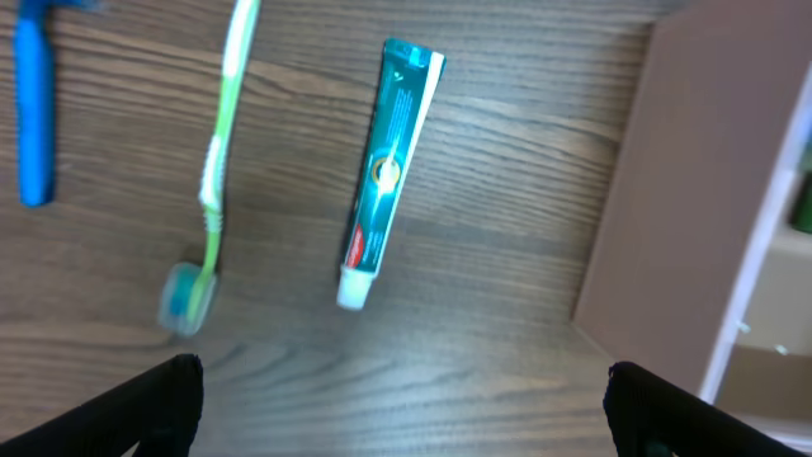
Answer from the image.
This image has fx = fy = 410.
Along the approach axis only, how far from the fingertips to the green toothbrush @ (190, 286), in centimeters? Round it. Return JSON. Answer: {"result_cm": 12}
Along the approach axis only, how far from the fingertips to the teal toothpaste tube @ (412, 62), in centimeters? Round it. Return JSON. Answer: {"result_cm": 16}
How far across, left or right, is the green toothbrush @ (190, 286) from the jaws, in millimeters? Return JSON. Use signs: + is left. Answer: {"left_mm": 119}
